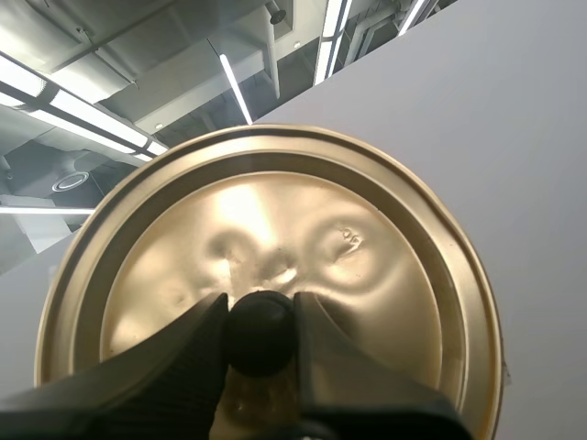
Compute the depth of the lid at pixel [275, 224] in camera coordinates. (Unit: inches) Roughly 6 inches from the viewpoint.
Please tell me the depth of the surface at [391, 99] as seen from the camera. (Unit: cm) That's 45 centimetres.
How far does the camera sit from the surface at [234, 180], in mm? Around 153 millimetres.
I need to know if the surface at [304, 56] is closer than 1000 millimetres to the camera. No
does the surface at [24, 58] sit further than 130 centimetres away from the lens Yes
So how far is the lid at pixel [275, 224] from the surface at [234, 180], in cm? Roughly 3 centimetres.
